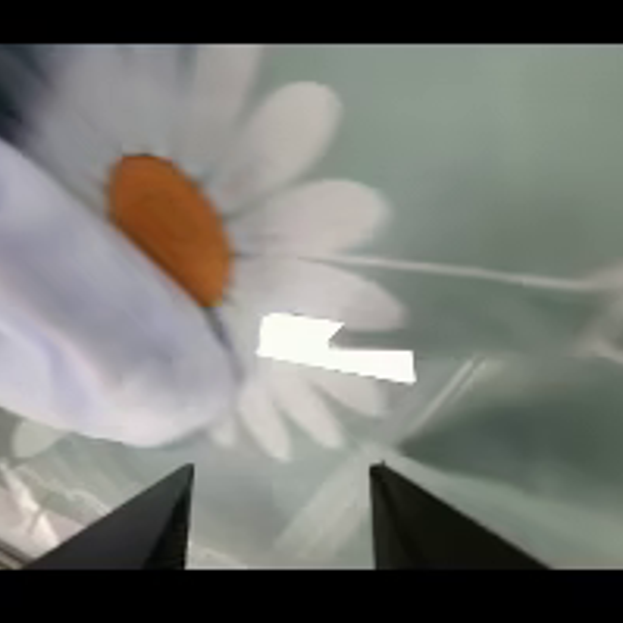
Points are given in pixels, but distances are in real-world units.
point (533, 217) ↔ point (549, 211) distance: 3 mm
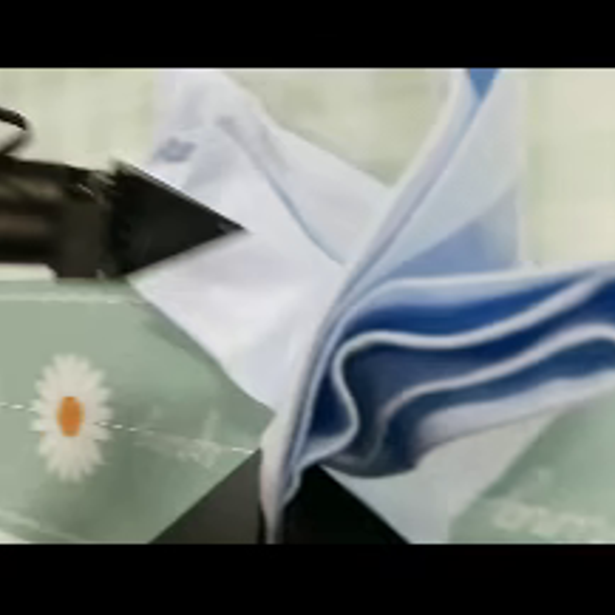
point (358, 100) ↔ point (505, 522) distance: 288 mm
